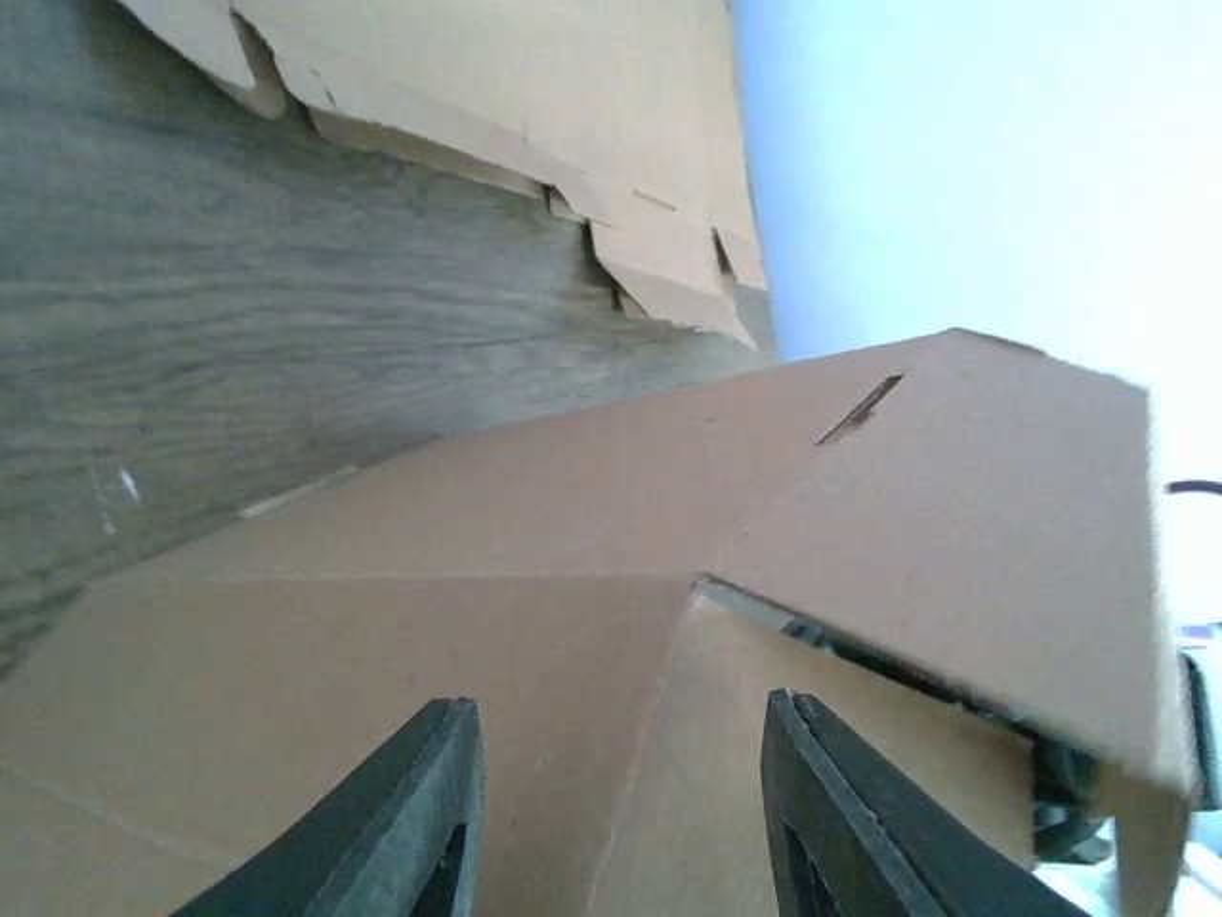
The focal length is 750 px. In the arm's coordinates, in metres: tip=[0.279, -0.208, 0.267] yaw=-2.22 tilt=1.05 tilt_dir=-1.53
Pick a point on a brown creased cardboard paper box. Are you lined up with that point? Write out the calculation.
Brown creased cardboard paper box: at (936, 495)
Going straight down, the gripper lands at: (11, 642)
Gap right in the picture ≈ 0.093 m
Gap up in the picture ≈ 0.037 m
Picture right, in the arm's axes = (cos(yaw), sin(yaw)) = (cos(-2.22), sin(-2.22)) = (-0.605, -0.797)
Picture up, in the arm's axes = (-sin(yaw), cos(yaw)) = (0.797, -0.605)
Move = gap right × picture right + gap up × picture up = 0.093 × (-0.605, -0.797) + 0.037 × (0.797, -0.605) = (-0.027, -0.097) m
Goal = tip + move = (0.279, -0.208) + (-0.027, -0.097) = (0.252, -0.305) m
Length of the move = √((-0.027)² + (-0.097)²) = 0.101 m
Lined up (within 0.02 m)? 0.101 ≥ 0.02, so no
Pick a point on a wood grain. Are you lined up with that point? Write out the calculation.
Wood grain: at (252, 306)
Going straight down, the gripper lands at: (11, 642)
Gap right in the picture ≈ 0.073 m
Gap up in the picture ≈ 0.140 m
Picture right, in the arm's axes = (cos(yaw), sin(yaw)) = (cos(-2.22), sin(-2.22)) = (-0.605, -0.797)
Picture up, in the arm's axes = (-sin(yaw), cos(yaw)) = (0.797, -0.605)
Move = gap right × picture right + gap up × picture up = 0.073 × (-0.605, -0.797) + 0.140 × (0.797, -0.605) = (0.067, -0.143) m
Goal = tip + move = (0.279, -0.208) + (0.067, -0.143) = (0.346, -0.351) m
Length of the move = √(0.067² + (-0.143)²) = 0.158 m
Lined up (within 0.02 m)? 0.158 ≥ 0.02, so no
